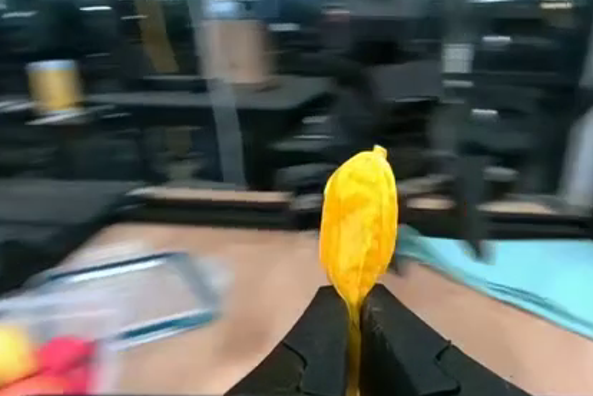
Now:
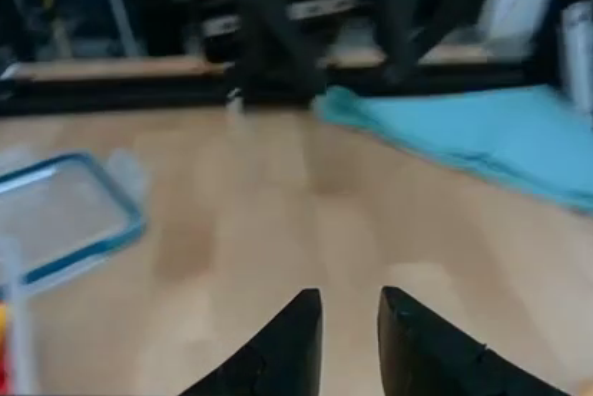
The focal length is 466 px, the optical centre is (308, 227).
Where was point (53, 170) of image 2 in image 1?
[157, 262]
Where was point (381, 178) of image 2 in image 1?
[429, 302]
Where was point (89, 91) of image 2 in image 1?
[196, 209]
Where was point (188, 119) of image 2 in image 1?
[269, 238]
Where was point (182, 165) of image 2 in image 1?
[257, 272]
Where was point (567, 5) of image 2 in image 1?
out of view
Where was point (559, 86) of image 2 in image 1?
out of view
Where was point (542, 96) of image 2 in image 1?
out of view
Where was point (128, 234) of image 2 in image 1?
[202, 316]
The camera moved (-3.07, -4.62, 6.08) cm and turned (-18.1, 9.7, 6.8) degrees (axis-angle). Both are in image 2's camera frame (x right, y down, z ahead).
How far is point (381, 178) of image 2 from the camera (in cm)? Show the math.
In image 1: (429, 302)
Lens distortion: small
Without the rotation = (429, 302) rotated by (18.1, -9.7, -6.8) degrees = (346, 144)
Disparity in x = 346 - 381 = -35 px
Pixels from centre = 346 - 308 = 38 px
Depth = (focal length * move right - pixels from centre * move ahead) / disparity = (466 * (-3.07) - 38 * 6.08) / (-35) = (-1430.62 - 231.04) / (-35) = -1661.66 / (-35) = 47.5 cm
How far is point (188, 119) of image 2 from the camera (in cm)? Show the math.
In image 1: (269, 238)
Lens distortion: small
Without the rotation = (269, 238) rotated by (18.1, -9.7, -6.8) degrees = (176, 95)
Disparity in y = 95 - 119 = -24 px
Pixels from centre = 95 - 227 = -132 px
Depth = (focal length * move down - pixels from centre * move ahead) / disparity = (466 * (-4.62) - (-132) * 6.08) / (-24) = (-2152.92 - (-802.56)) / (-24) = -1350.36 / (-24) = 56.3 cm
